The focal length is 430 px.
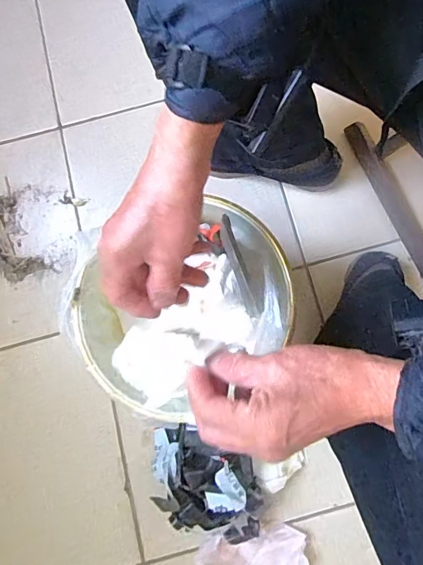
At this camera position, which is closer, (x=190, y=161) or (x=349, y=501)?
(x=190, y=161)

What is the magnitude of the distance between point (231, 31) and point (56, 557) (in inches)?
27.61

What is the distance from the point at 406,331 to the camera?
0.302m

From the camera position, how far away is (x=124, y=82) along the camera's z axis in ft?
2.324

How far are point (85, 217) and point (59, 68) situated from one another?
0.264m

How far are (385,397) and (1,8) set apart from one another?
2.853 feet

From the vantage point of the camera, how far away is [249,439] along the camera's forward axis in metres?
0.289

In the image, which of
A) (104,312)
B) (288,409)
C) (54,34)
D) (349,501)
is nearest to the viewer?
(288,409)

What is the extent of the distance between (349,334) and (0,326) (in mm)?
513

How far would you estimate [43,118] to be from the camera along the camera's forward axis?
709mm

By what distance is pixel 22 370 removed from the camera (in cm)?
69.2

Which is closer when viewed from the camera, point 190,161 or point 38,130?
point 190,161

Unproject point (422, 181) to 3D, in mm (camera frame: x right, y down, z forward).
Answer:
(336, -160, 644)

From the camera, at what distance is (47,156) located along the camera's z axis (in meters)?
0.708

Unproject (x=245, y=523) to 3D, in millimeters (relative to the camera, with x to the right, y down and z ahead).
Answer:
(47, 303, 612)

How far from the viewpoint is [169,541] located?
0.650m

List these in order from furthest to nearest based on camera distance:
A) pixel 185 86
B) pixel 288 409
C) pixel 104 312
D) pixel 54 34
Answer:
pixel 54 34
pixel 104 312
pixel 288 409
pixel 185 86

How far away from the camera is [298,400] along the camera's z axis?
0.288m

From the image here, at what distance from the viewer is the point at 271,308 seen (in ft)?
1.328

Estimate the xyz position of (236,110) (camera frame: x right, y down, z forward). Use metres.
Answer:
(0.017, -0.117, 0.275)

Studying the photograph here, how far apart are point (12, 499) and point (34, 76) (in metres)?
0.654

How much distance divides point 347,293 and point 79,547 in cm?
50.0

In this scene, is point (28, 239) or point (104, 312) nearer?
point (104, 312)
